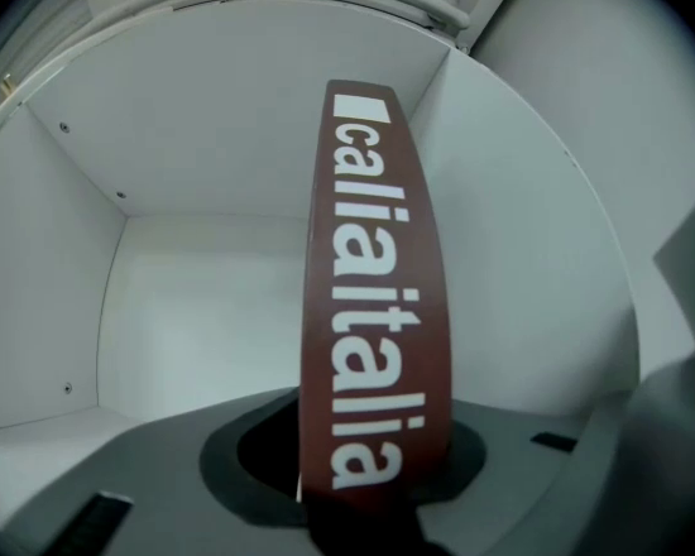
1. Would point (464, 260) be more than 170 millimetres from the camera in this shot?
No.
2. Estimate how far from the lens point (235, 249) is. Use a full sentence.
The distance from the camera to point (235, 249) comes out to 226 millimetres.
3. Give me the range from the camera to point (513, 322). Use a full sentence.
The camera sees point (513, 322) at a depth of 65 millimetres.
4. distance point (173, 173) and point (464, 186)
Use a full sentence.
From point (173, 173) to point (464, 186) it is 276 millimetres.
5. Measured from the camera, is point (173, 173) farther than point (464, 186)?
Yes.
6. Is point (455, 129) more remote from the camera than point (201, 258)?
No.
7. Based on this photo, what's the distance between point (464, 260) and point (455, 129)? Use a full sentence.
Point (464, 260) and point (455, 129) sit about 83 millimetres from each other.
